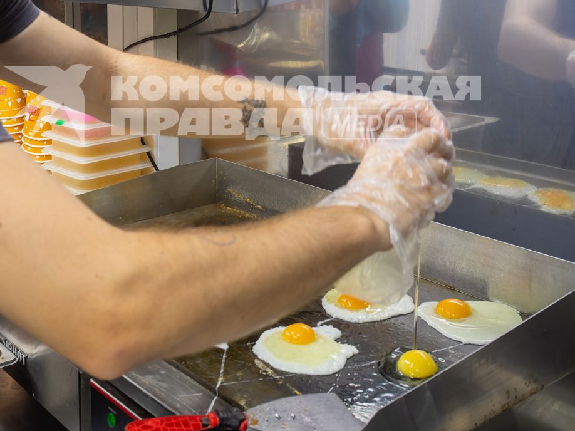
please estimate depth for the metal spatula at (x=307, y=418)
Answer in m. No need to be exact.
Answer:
About 1.05 meters.
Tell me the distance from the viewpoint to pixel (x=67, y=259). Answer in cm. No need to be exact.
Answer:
About 78 centimeters.
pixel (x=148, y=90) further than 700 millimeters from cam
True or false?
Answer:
True.
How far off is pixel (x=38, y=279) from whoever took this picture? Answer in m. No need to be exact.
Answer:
About 0.78 meters.
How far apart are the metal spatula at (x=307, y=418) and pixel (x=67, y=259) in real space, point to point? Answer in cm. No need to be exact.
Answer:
About 39 centimeters.
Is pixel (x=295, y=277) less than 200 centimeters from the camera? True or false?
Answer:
True.
